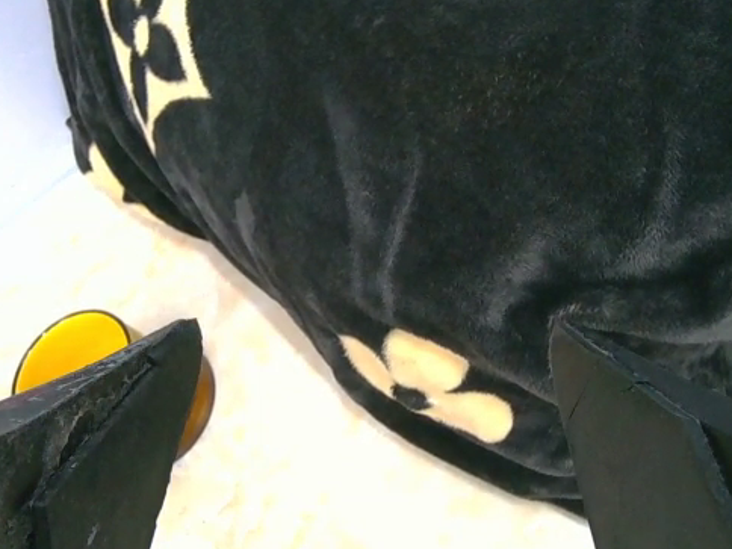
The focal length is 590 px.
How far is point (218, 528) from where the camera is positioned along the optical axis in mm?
420

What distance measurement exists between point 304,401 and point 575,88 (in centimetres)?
31.6

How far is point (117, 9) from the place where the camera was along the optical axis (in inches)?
14.11

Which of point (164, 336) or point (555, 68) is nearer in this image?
point (164, 336)

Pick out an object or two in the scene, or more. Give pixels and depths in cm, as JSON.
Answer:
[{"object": "orange cup", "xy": [71, 342], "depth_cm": 41.3}]

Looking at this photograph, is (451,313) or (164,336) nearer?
(164,336)

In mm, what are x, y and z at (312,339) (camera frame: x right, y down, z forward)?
(-33, 40, 371)

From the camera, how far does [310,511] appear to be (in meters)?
0.409

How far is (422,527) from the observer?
38.7 centimetres

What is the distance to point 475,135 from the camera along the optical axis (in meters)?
0.215

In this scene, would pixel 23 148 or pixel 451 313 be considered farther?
pixel 23 148

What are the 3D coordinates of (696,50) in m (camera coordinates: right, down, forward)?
(0.107, -0.073, 0.185)

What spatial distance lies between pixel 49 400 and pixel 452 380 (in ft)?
0.646

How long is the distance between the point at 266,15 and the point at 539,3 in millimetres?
126

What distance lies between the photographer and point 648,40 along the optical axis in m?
0.192

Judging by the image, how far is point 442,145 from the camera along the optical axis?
0.728 ft

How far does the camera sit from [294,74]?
0.867 feet

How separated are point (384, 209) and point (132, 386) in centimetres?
14.3
